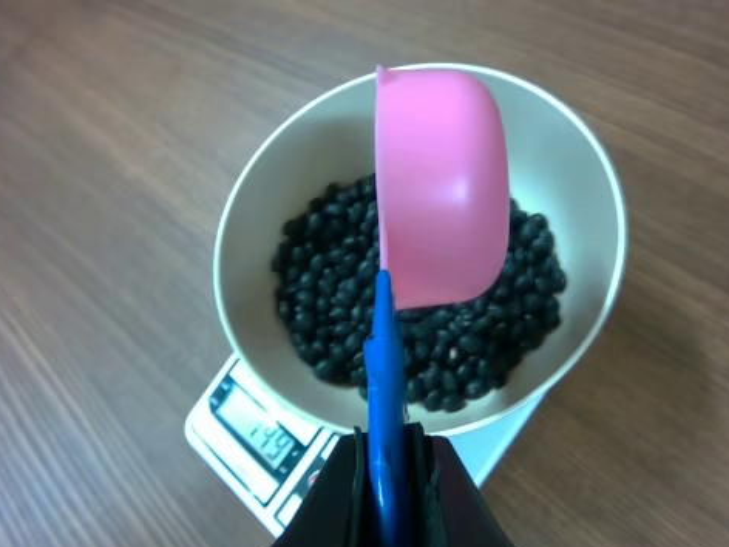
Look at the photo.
Planning a pinch grasp on the pink scoop: how wide is it, in mm?
33mm

Please give distance of the scale seen at (264, 448) from the pink scoop seen at (442, 172). I need it in mm.
205mm

longest dimension the pink scoop
I need it in mm.
63mm

How far away does the bowl sit from the point where this was shot, in mm?
253mm

Calculate the distance from the bowl seen at (315, 153) to the blue handle seen at (383, 346). I need it in mm.
184mm

Given the pink scoop and the blue handle, return the one closer to the camera.
the blue handle

